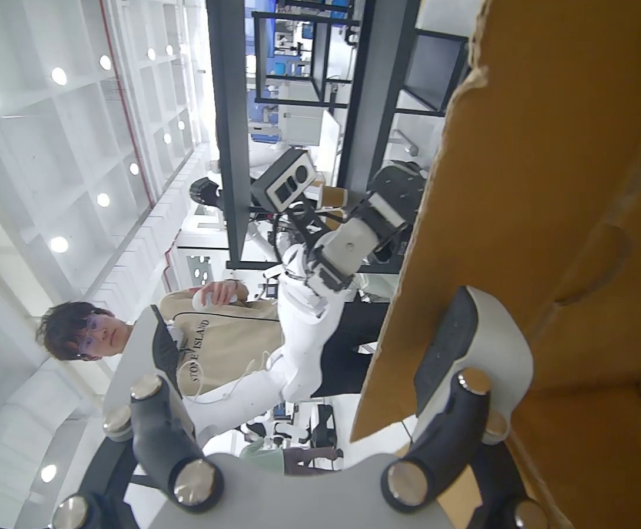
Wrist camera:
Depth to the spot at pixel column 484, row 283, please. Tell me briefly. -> That's 112 millimeters.
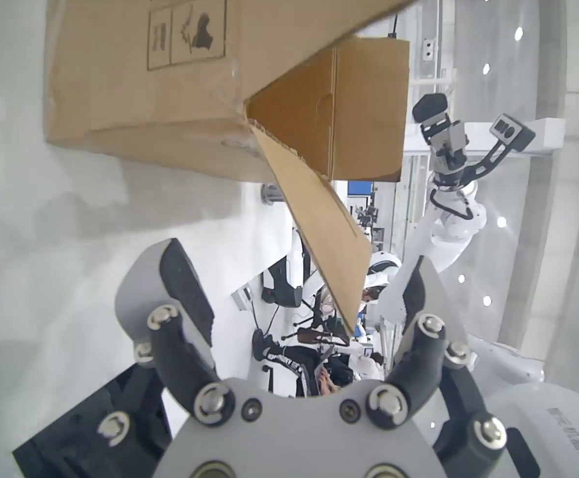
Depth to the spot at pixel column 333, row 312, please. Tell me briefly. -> That's 2921 millimeters.
